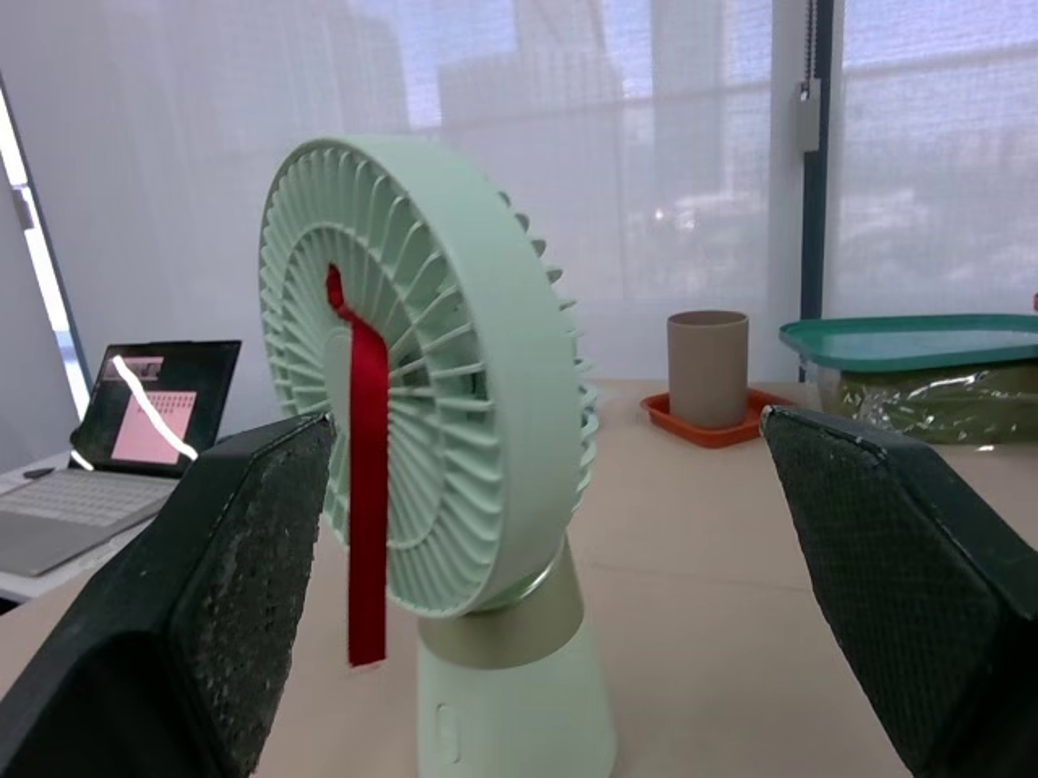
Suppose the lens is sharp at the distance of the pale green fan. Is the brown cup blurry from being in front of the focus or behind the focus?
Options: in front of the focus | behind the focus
behind the focus
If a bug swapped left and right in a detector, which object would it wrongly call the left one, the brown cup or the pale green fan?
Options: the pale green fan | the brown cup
the brown cup
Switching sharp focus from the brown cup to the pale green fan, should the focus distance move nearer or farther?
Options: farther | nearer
nearer
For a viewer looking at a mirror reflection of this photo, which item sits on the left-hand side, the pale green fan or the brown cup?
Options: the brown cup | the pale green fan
the brown cup
